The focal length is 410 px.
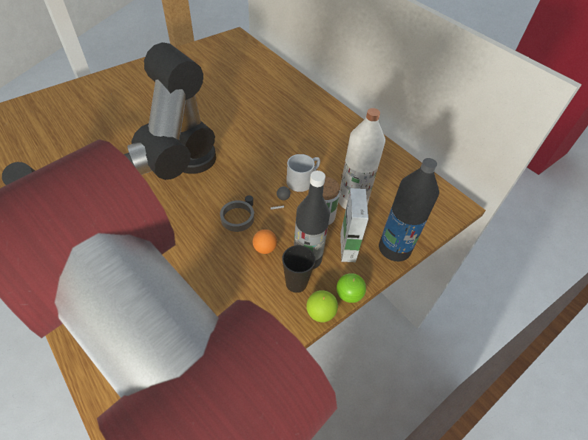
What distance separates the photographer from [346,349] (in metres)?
1.84

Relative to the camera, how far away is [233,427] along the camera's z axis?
223mm

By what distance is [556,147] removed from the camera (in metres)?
2.43

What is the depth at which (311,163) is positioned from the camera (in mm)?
1207

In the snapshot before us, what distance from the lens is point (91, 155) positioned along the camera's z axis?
291mm

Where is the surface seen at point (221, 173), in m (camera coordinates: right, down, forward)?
(-0.219, -0.140, 1.253)

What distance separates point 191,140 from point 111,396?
2.172 feet

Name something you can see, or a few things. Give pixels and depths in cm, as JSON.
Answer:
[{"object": "box", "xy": [353, 224], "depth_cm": 95.2}, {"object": "ball", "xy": [265, 241], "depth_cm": 103.3}]

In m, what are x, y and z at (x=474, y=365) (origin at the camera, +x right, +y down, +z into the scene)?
(0.793, 0.642, 1.823)

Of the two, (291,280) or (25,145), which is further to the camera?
(25,145)

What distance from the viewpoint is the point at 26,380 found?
1701mm

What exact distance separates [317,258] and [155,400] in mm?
802

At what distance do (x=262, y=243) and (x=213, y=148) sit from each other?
40.1 centimetres

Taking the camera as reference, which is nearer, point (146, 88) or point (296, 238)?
point (296, 238)

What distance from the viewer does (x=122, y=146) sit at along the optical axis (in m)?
1.31

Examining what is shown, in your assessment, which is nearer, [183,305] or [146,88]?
[183,305]

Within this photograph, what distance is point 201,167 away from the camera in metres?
1.23

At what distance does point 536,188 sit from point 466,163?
1589 mm
